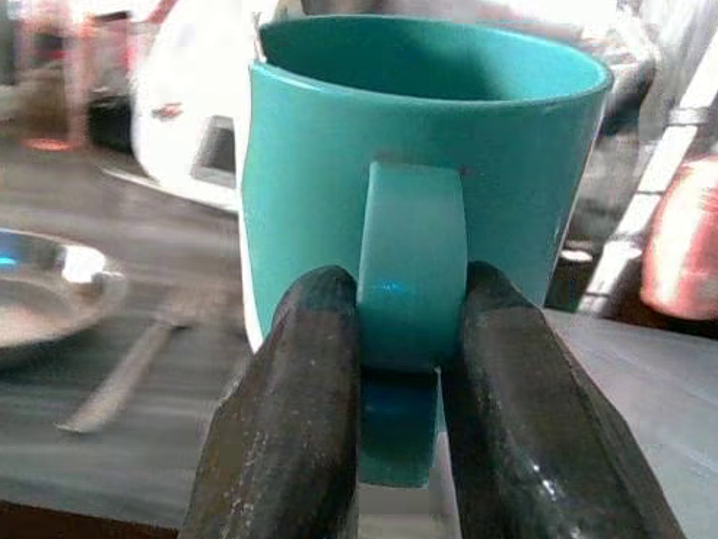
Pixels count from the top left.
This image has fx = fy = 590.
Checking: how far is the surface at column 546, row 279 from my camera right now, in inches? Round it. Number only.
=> 5
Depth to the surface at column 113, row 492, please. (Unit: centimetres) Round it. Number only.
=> 26
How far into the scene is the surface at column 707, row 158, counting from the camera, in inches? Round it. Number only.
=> 20
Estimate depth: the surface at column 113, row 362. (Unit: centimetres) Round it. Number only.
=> 34
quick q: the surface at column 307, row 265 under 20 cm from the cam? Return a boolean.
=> True
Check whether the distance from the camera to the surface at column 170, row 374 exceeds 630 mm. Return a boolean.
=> False
